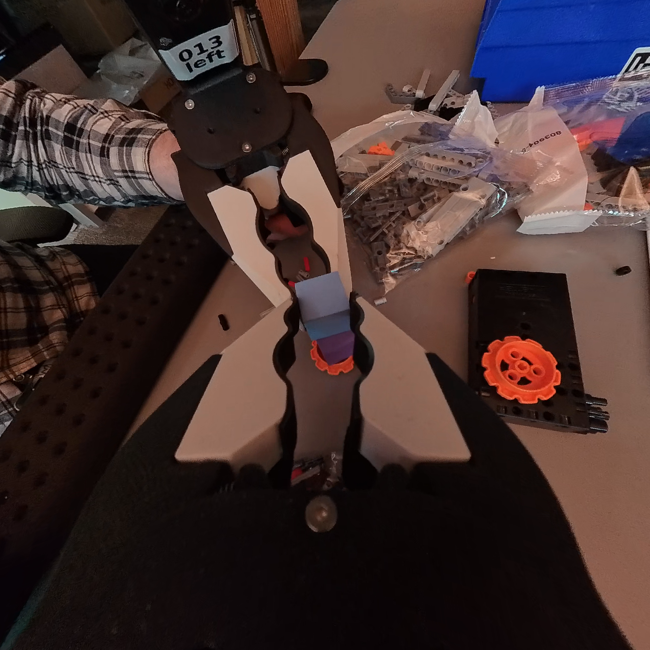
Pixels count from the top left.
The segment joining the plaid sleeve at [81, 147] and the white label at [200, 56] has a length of 225mm.
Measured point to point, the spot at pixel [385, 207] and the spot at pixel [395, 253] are 49mm apart.
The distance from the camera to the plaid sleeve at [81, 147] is 275mm.
